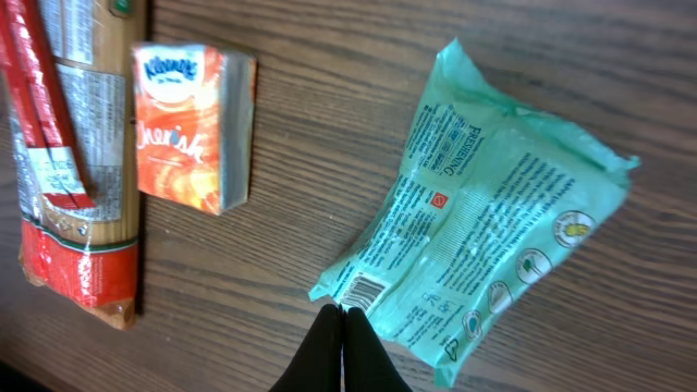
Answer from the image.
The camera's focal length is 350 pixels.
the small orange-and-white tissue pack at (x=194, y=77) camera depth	15.1 cm.
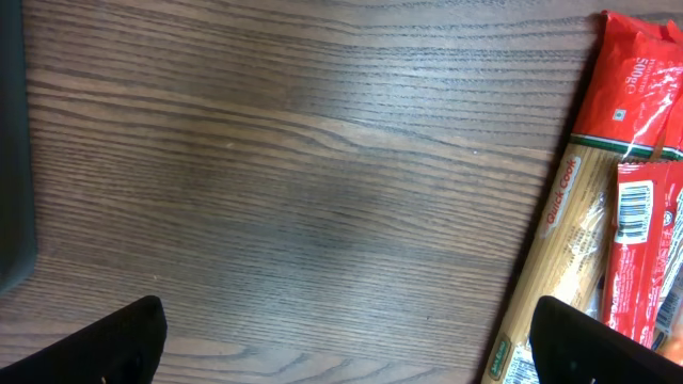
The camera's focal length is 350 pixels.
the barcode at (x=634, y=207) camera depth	17.3 cm.
